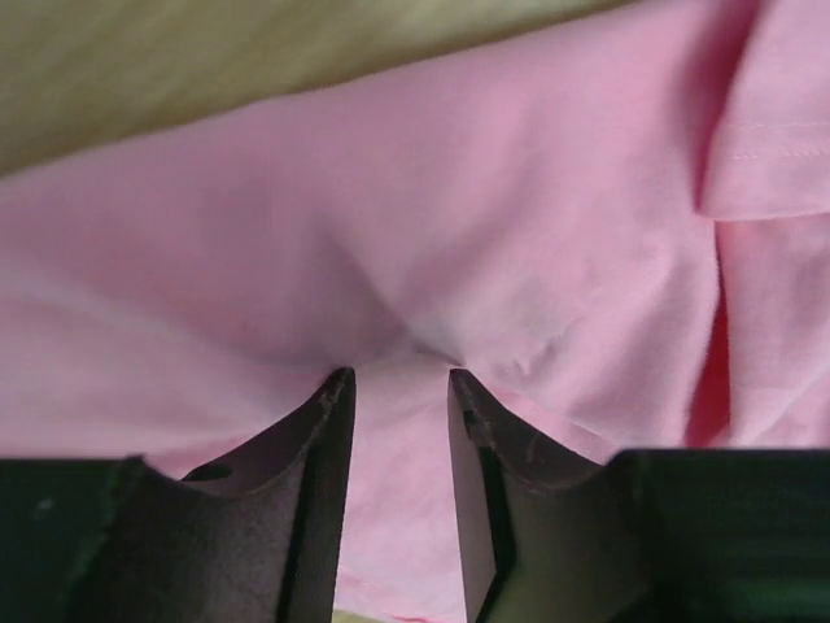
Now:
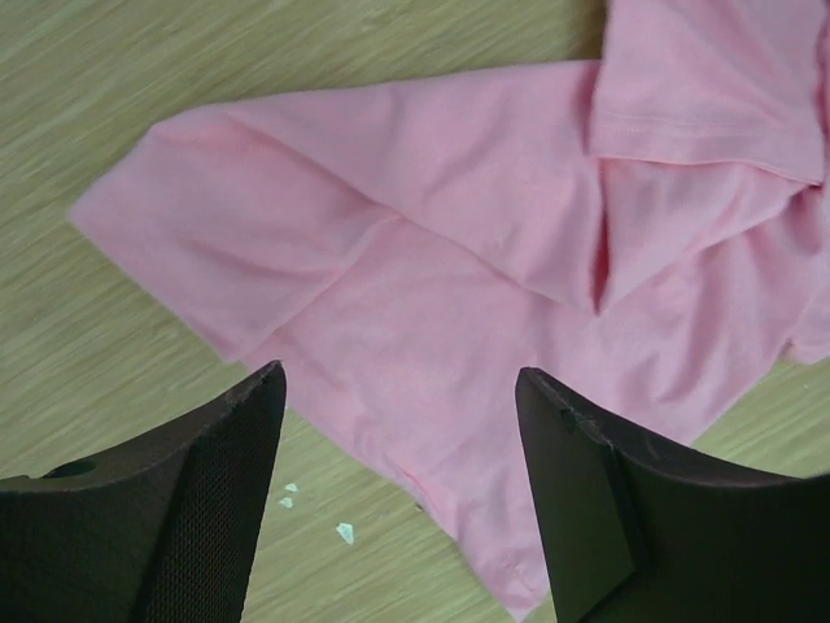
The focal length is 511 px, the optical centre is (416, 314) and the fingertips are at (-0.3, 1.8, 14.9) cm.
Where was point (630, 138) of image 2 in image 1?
[797, 170]
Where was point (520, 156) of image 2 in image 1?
[569, 233]
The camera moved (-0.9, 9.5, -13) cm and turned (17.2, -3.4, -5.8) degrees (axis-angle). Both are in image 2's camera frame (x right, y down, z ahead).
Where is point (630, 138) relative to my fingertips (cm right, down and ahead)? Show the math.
Match in image 1: (797, 170)
Lens distortion: small
With the camera's turn undone = (797, 170) rotated by (-17.2, 3.4, 5.8) degrees = (840, 365)
Parallax in y = 365 - 138 = 227 px
Pixels from centre = 365 - 314 = 51 px
Depth = (focal length · move down - pixels from centre · move ahead) / parallax = (511 · 9.5 - 51 · (-13)) / 227 = (4854.5 - (-663)) / 227 = 5517.5 / 227 = 24.3 cm
Right of the camera ≈ 10.3 cm
Down from the camera ≈ -8.5 cm
From the fingertips = (right, down, depth) - fingertips = (10.3, -8.5, 24.3) - (-0.3, 1.8, 14.9) = (10.6, -10.3, 9.4) cm
Would closing now pinch that exact spot? no
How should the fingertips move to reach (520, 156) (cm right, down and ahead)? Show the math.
Match in image 1: (569, 233)
Lens distortion: small
With the camera's turn undone = (569, 233) rotated by (-17.2, 3.4, 5.8) degrees = (603, 405)
Parallax in y = 405 - 156 = 249 px
Pixels from centre = 405 - 314 = 91 px
Depth = (focal length · move down - pixels from centre · move ahead) / parallax = (511 · 9.5 - 91 · (-13)) / 249 = (4854.5 - (-1183)) / 249 = 6037.5 / 249 = 24.2 cm
Right of the camera = (x - centre x) · depth / focal length = (520 - 416) · 24.2 / 511 = 4.9 cm
Down from the camera = (y - centre y) · depth / focal length = (156 - 314) · 24.2 / 511 = -7.5 cm
From the fingertips = (right, down, depth) - fingertips = (4.9, -7.5, 24.2) - (-0.3, 1.8, 14.9) = (5.2, -9.3, 9.3) cm
Would closing now pinch that exact spot? no
